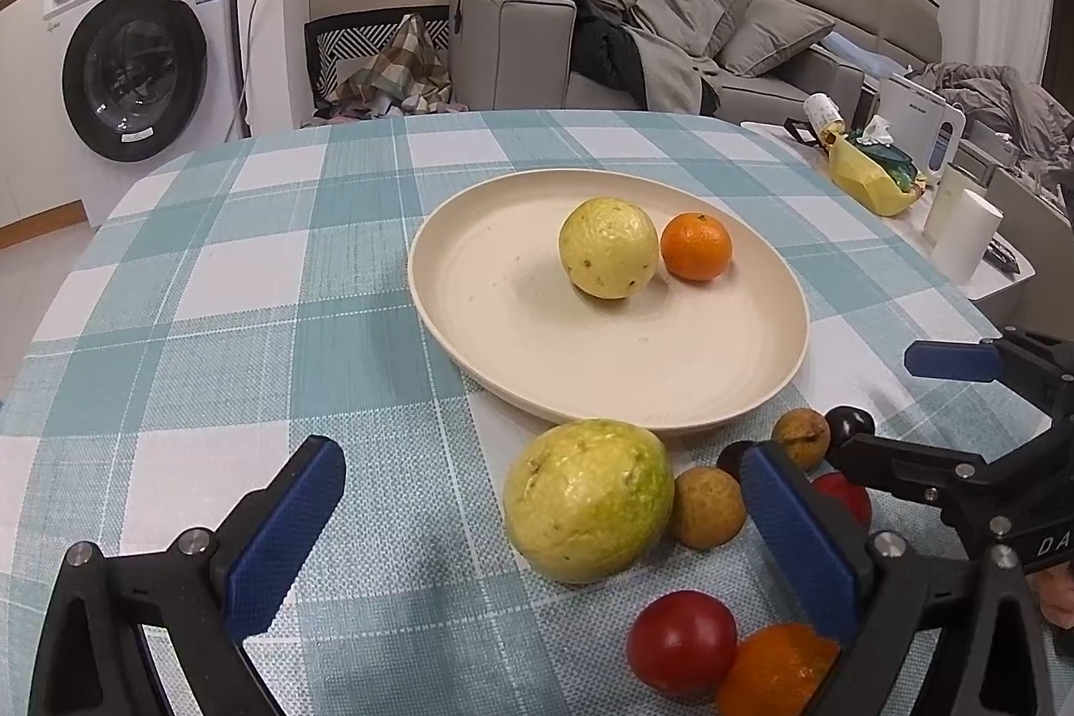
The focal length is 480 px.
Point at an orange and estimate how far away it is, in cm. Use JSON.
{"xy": [694, 238], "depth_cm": 23.8}
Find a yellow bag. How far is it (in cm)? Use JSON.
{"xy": [853, 172], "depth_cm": 60.5}
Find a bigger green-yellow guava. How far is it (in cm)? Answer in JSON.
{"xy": [591, 489], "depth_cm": 11.2}
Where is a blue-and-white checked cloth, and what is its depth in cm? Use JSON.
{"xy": [239, 315], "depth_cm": 20.5}
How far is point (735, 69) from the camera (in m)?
1.323
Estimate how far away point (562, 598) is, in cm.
12.7
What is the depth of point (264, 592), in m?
0.063
